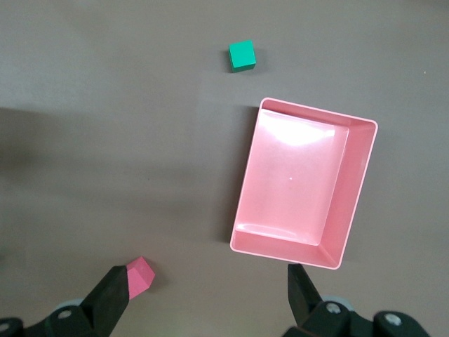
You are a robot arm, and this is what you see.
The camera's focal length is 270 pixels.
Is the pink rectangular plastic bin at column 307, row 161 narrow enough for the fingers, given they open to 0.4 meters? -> yes
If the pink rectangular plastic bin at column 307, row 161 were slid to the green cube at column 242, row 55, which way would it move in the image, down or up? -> up
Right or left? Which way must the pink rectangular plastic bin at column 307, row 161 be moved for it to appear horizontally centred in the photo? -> left
